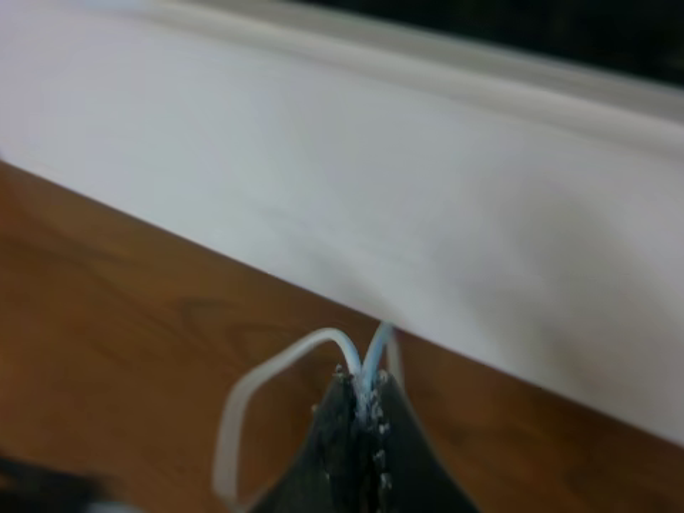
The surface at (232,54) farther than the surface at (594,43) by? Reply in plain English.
8.7 centimetres farther.
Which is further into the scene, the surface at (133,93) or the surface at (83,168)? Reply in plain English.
That would be the surface at (83,168).
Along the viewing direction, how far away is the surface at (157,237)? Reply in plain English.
75.1 centimetres, roughly.
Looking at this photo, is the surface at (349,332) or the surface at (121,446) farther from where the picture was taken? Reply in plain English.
Probably the surface at (349,332).
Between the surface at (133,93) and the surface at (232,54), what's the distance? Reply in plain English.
Looks like 18.0 centimetres.
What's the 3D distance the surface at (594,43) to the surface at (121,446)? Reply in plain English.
Approximately 62.3 centimetres.
